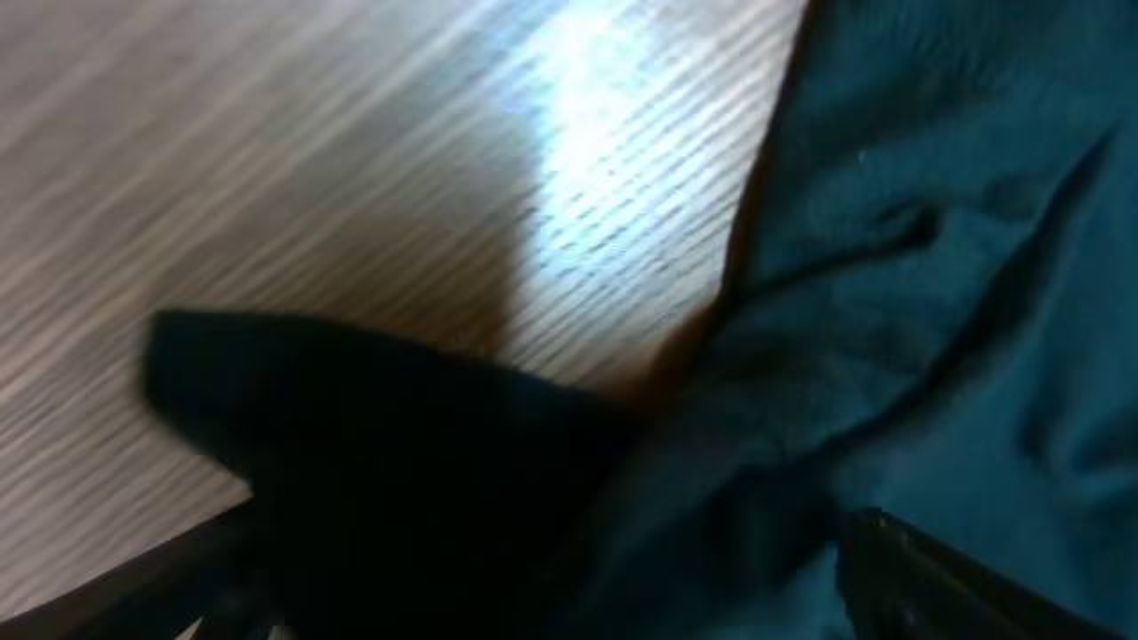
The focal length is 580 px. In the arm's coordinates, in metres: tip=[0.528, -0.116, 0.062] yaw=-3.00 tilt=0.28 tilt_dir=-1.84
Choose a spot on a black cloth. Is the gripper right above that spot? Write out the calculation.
Black cloth: at (914, 381)
Going straight down, the gripper lands at: (542, 402)
Gap right in the image ≈ 0.105 m
Gap up in the image ≈ 0.003 m
Image right, in the arm's axes = (cos(yaw), sin(yaw)) = (cos(-3.00), sin(-3.00)) = (-0.990, -0.141)
Image up, in the arm's axes = (-sin(yaw), cos(yaw)) = (0.141, -0.990)
Move = gap right × image right + gap up × image up = 0.105 × (-0.990, -0.141) + 0.003 × (0.141, -0.990) = (-0.104, -0.018) m
Target = tip + move = (0.528, -0.116) + (-0.104, -0.018) = (0.424, -0.134) m
Length of the move = √((-0.104)² + (-0.018)²) = 0.106 m
Lined up (within 0.02 m)? 0.106 ≥ 0.02, so no
